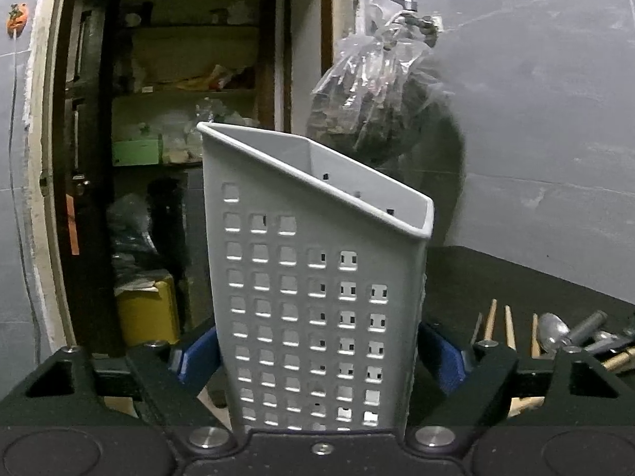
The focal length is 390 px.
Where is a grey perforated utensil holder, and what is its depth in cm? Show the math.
Location: (317, 243)
Opposite edges: (211, 276), (423, 276)
Apparent span = 423 − 211 = 212 px
True span ≈ 7.1 cm
Depth = focal length × true span ÷ apparent span = 390 × 7.1 ÷ 212 = 13.1 cm
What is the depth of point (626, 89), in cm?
36.8
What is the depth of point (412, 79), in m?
0.582
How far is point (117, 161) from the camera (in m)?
1.738
